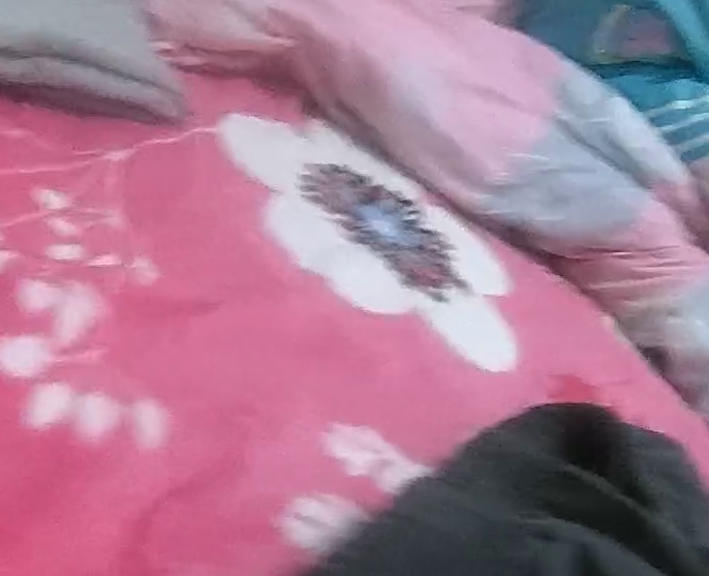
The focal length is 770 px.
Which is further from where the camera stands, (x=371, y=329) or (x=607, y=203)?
(x=607, y=203)

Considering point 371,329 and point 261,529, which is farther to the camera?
point 371,329

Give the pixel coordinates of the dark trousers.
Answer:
(566, 542)

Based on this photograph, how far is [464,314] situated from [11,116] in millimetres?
282

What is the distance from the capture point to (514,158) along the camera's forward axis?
61.6 cm

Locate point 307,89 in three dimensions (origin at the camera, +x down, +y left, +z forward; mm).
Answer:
(-147, 36, 560)

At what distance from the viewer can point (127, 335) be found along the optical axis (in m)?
0.237

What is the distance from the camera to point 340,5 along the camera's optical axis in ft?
1.785

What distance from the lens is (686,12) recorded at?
75.2 centimetres

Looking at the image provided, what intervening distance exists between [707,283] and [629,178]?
129 mm

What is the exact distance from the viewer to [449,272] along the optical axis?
50.2cm

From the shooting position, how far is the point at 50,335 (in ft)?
0.687

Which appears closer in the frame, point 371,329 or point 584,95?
point 371,329

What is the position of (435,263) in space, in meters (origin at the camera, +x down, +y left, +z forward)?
(-0.016, -0.052, 0.499)

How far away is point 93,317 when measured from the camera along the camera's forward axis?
23.2cm

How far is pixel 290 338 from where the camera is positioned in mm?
305

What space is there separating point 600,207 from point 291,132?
0.298 meters

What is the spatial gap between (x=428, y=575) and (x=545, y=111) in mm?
548
